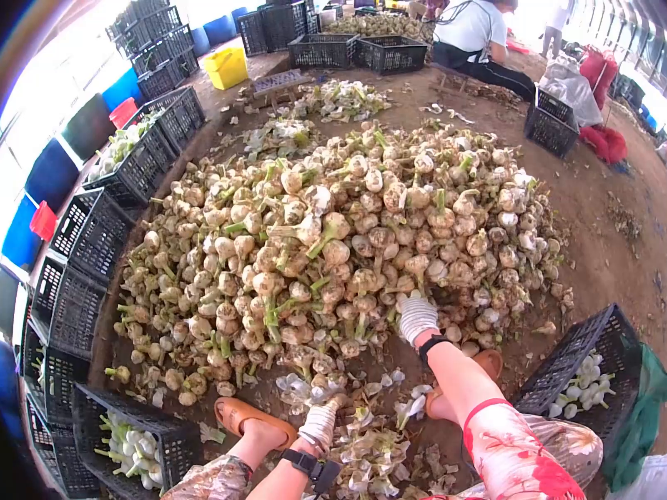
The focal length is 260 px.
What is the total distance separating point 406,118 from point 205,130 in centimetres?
107.0

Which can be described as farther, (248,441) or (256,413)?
(256,413)

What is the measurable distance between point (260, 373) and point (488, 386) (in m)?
0.59

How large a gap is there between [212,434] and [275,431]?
0.25m

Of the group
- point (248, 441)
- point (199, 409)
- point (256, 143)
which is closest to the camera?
point (248, 441)

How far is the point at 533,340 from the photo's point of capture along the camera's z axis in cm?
60.2

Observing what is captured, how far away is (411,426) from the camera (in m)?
0.54

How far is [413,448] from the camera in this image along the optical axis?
51.0 cm

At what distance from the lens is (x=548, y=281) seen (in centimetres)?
70.2

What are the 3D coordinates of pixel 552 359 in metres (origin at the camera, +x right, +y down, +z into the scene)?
(0.677, 0.341, 0.527)

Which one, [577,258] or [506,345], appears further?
[577,258]

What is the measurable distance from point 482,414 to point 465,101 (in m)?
1.72

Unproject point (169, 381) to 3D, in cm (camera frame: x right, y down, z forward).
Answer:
(-49.8, 36.8, 56.9)

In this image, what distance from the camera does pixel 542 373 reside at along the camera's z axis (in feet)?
1.66

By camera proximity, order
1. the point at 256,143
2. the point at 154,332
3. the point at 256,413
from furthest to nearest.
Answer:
1. the point at 256,143
2. the point at 154,332
3. the point at 256,413

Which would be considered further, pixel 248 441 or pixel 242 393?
pixel 242 393

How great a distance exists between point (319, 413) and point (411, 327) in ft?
0.84

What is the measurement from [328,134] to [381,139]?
1.680 ft

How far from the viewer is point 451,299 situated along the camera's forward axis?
633 millimetres

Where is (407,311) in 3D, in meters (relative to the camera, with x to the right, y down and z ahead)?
(0.158, 0.132, 0.524)

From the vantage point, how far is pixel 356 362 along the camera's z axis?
632 millimetres

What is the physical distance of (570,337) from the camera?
54.2 centimetres

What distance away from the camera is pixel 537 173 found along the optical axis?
1.00m
